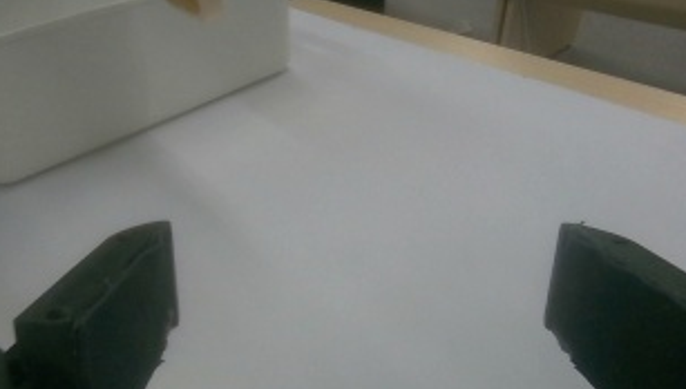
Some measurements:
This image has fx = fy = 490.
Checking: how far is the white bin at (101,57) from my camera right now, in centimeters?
32.0 cm
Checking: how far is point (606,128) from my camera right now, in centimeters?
35.5 cm
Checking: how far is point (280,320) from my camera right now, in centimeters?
22.7 cm
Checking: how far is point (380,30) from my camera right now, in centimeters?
57.4 cm
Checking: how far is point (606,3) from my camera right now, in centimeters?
157.4 cm
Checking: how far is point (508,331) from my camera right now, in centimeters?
22.1 cm
